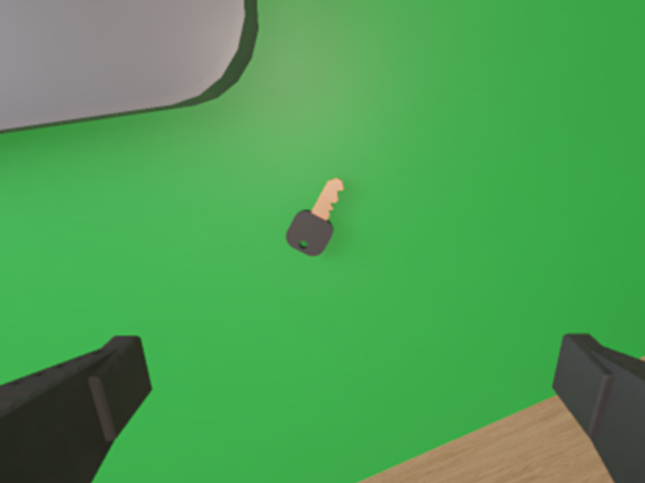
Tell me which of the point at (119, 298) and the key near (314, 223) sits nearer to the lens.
The key near (314, 223), it seems.
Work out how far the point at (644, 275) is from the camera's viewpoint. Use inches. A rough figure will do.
7 in from the camera.
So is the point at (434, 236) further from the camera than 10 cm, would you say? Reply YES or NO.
YES
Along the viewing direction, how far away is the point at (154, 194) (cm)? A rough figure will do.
18 cm.
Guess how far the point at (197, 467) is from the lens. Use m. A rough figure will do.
Its depth is about 0.23 m.
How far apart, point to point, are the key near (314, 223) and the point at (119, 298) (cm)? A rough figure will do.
Looks like 11 cm.
